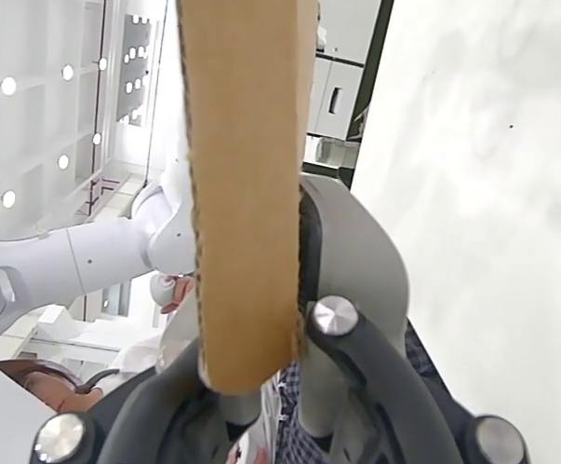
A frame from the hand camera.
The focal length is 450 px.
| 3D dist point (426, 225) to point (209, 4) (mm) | 437 |
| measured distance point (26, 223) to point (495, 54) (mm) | 6258 |
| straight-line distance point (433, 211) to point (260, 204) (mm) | 415 |
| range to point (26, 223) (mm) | 5629 |
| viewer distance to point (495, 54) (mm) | 363 |
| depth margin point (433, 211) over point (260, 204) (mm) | 382 |
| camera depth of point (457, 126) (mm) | 419 |
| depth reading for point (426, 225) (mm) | 469 |
